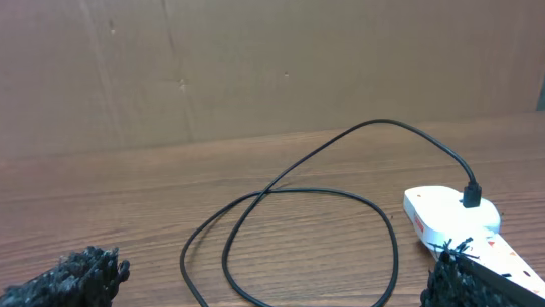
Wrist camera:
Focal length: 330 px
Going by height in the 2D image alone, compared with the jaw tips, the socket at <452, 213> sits higher.
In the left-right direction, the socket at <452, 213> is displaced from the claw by 6.3 inches right.
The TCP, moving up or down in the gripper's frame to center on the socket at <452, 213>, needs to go 4.3 inches down.
